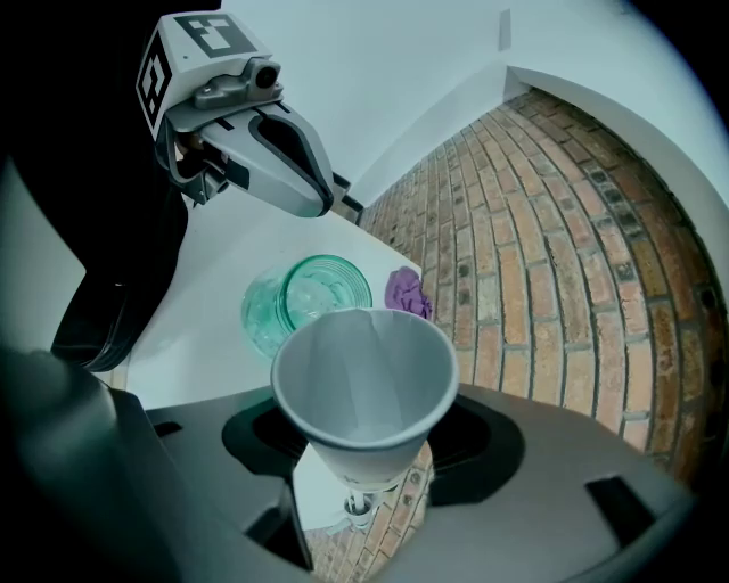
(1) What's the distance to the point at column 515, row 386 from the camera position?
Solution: 234 millimetres
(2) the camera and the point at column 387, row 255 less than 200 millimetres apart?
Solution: no
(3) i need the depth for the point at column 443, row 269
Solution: 486 millimetres
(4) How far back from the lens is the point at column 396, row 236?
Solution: 793 millimetres
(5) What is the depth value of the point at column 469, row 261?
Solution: 417 millimetres
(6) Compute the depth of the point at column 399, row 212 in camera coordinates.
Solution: 869 millimetres
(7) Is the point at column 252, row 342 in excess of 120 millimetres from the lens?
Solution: yes
